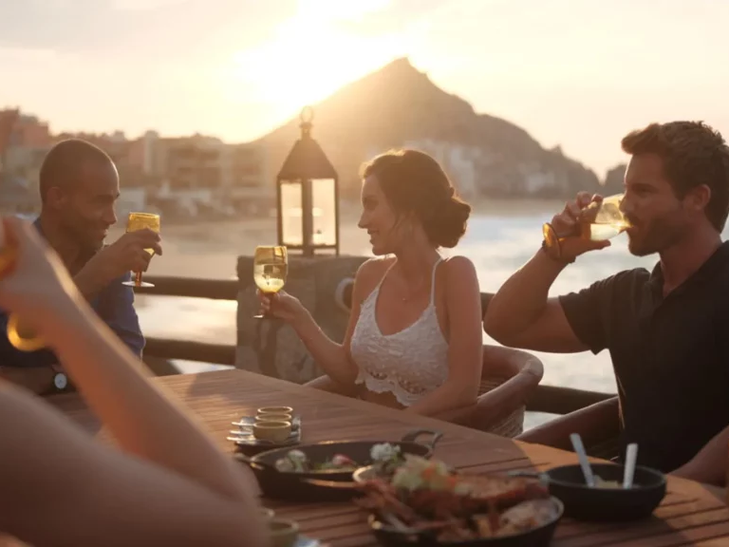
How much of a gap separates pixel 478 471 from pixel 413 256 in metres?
1.63

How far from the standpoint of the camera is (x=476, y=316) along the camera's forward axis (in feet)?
11.2

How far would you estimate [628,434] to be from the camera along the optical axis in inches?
120

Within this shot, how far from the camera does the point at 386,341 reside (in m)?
3.63

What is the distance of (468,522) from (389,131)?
44474 mm

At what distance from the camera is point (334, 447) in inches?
86.5

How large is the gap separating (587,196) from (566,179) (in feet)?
220

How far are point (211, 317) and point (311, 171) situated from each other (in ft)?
137

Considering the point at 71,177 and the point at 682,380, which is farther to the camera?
the point at 71,177

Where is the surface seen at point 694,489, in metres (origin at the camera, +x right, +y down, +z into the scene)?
(0.64, 0.42, 2.04)

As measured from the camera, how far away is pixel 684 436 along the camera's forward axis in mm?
2924

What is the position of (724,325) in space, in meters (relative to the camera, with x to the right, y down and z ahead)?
(0.98, 0.14, 2.85)

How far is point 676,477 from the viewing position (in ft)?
7.11

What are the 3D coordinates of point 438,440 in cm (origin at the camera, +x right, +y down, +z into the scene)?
(17, 39, 243)

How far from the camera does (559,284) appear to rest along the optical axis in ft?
135

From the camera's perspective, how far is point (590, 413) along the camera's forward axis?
10.4 feet

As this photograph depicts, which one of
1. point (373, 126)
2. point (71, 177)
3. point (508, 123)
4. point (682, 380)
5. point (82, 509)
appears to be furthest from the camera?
point (508, 123)

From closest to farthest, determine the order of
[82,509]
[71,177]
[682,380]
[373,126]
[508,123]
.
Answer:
[82,509], [682,380], [71,177], [373,126], [508,123]

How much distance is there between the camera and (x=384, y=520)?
1.69 m

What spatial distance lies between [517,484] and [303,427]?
1034 mm

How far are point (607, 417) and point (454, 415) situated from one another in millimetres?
487

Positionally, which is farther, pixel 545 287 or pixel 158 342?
pixel 158 342

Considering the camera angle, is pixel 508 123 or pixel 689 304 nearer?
pixel 689 304
